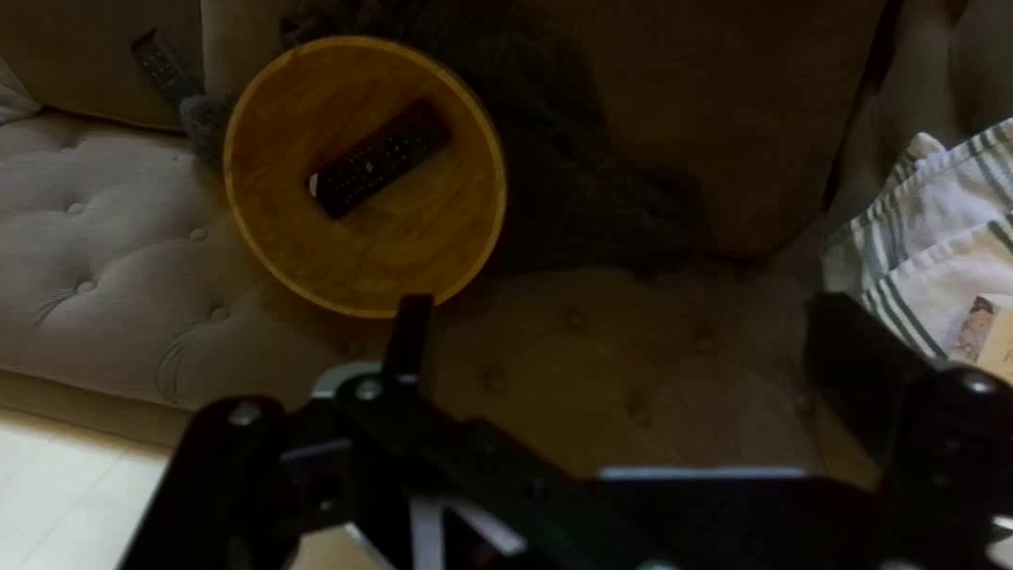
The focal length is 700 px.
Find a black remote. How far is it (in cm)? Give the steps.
Position in the image: (412, 135)
Edges: (364, 139), (393, 180)
Apparent size = sqrt((393 - 364)^2 + (180 - 139)^2) = 50 px
Real size ≈ 5.4 cm
Distance = focal length * real size / apparent size = 700 * 5.4 / 50 = 75.6 cm
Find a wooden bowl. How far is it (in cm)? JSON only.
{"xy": [408, 244], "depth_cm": 77.9}
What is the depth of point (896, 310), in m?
0.603
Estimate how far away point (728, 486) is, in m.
0.095
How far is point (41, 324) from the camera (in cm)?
73.8
